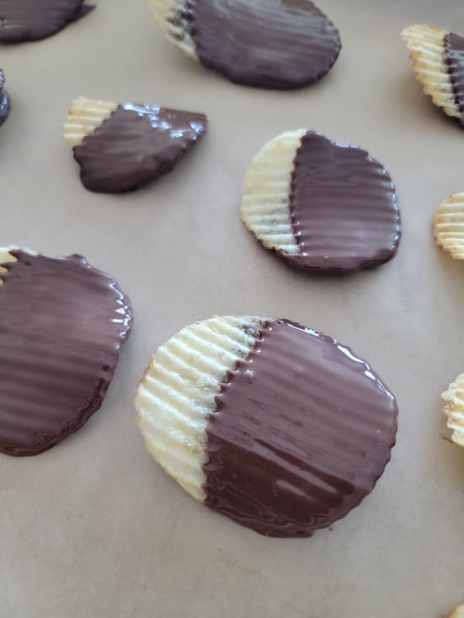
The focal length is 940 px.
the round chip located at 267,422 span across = 57 mm.
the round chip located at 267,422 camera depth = 207 mm.
